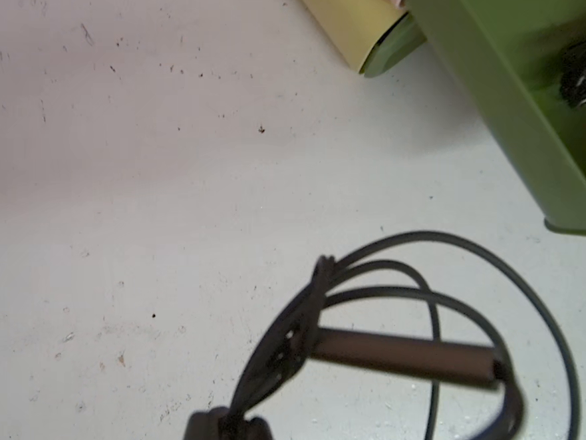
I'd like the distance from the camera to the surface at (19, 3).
~27.6 centimeters
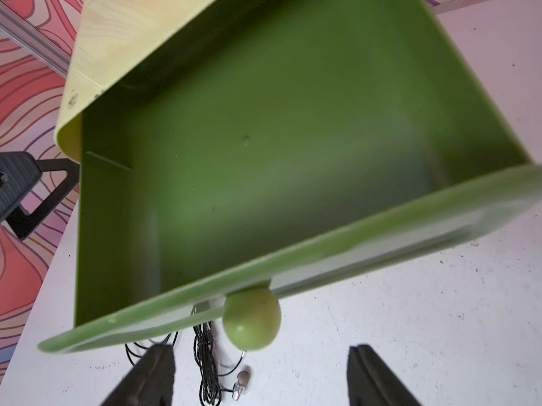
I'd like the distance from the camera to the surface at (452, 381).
~21.2 centimeters
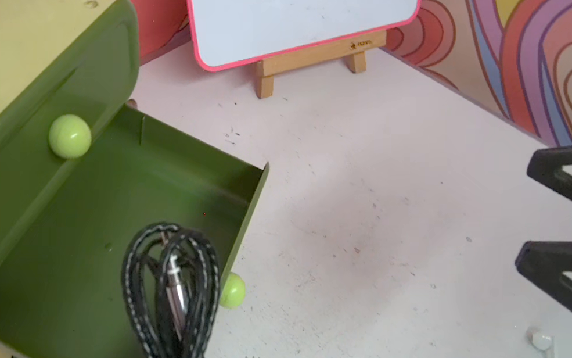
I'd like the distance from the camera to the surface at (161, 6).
~55.4 centimeters
